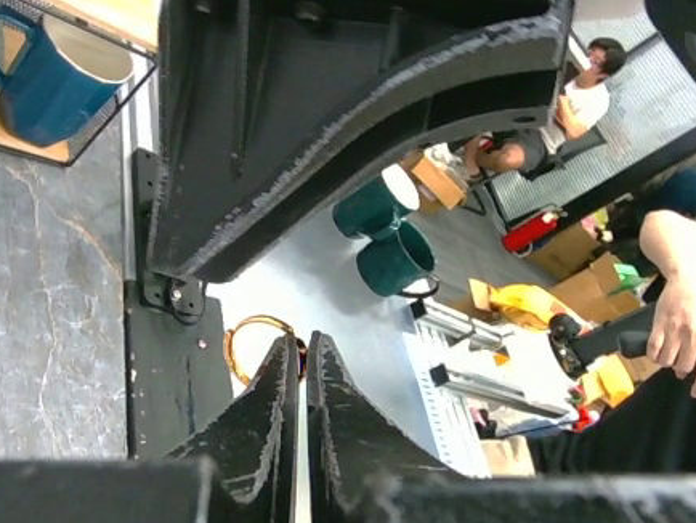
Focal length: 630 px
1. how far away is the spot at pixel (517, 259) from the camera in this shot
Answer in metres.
approx. 4.394 metres
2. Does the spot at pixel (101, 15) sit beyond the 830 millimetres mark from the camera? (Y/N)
N
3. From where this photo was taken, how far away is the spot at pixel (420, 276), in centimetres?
approx. 90.5 centimetres
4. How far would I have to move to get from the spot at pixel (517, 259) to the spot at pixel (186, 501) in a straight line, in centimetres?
approx. 451.3 centimetres
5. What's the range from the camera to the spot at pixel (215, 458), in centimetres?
approx. 7.4 centimetres
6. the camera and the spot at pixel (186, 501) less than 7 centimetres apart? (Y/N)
Y
